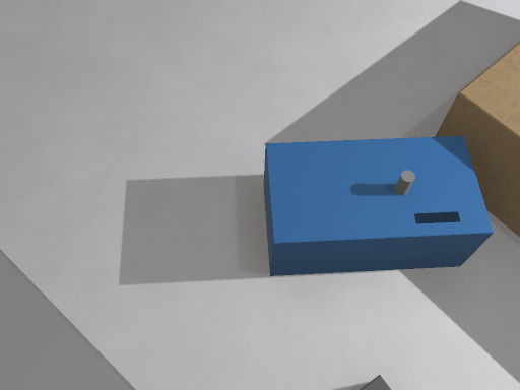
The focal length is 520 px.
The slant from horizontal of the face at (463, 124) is 90°.
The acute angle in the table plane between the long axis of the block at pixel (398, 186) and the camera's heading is 85°.
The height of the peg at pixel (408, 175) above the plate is 16 mm.
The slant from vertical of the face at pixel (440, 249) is 0°.
